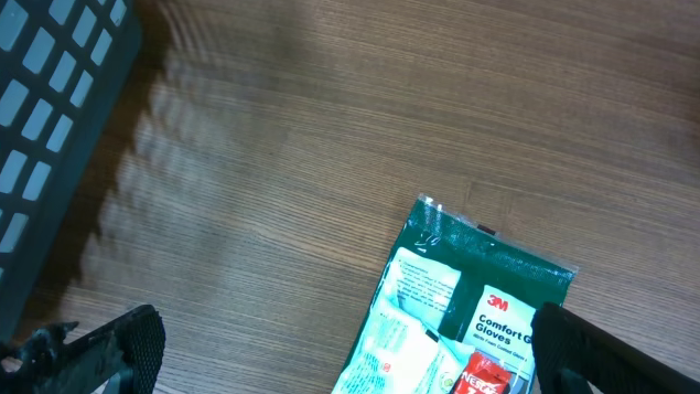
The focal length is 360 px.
Point (670, 96) lies at roughly 34.0 centimeters from the camera.
Depth-wise, point (643, 149) exceeds point (71, 50) by 8.2 centimeters.
Along the camera's viewing axis, point (645, 180) is 31.7 centimeters out.
From the lens, point (465, 320) is about 26.8 centimeters away.
The real-world distance between point (71, 50) and point (480, 240) is approximately 32.9 centimeters.
Judging by eye, point (480, 240) is 29.0 centimeters from the camera.
